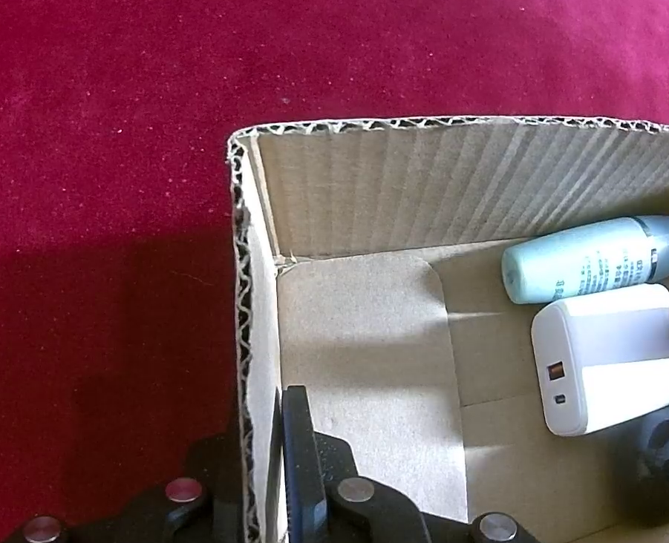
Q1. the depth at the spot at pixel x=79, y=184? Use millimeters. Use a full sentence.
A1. In this image, the depth of the spot at pixel x=79, y=184 is roughly 164 millimeters.

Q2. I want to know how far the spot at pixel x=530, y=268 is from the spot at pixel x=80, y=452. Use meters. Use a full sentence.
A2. Between the spot at pixel x=530, y=268 and the spot at pixel x=80, y=452, the distance is 0.160 meters.

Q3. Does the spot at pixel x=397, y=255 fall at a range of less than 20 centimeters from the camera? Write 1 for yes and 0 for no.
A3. 1

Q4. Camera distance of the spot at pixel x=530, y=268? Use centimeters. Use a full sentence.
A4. From where the picture was taken, the spot at pixel x=530, y=268 is about 13.6 centimeters away.

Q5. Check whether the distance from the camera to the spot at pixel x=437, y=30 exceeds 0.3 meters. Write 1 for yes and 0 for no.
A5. 0

